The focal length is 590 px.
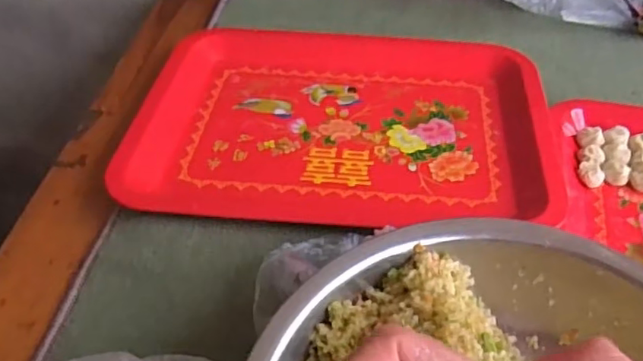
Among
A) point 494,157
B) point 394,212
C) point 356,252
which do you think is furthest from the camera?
point 494,157

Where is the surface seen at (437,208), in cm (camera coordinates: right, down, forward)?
(9.6, 2.3, 47.8)

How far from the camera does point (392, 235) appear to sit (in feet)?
1.202

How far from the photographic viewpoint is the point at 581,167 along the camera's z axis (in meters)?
0.500

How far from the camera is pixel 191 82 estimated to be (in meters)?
0.602

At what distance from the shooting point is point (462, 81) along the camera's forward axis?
60.8cm

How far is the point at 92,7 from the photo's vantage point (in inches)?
33.29

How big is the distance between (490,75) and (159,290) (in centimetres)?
39.2

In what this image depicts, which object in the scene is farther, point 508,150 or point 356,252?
point 508,150

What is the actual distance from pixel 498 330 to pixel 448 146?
0.661 feet

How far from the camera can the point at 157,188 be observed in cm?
49.5

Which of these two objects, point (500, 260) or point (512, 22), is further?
point (512, 22)

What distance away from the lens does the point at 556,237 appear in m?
0.363

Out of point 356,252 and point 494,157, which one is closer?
point 356,252

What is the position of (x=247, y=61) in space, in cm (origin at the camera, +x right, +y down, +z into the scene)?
(-8.0, -12.9, 63.8)

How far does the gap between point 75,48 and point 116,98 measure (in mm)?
335

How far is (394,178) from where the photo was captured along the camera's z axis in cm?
50.8

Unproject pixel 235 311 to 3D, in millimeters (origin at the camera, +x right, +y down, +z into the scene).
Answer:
(-61, 93, 418)

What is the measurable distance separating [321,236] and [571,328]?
18.5cm

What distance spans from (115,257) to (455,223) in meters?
0.257

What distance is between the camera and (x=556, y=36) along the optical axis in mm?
667

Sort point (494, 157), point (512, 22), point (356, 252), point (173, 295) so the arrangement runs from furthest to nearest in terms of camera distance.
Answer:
point (512, 22) → point (494, 157) → point (173, 295) → point (356, 252)

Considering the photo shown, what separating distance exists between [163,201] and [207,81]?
172 mm
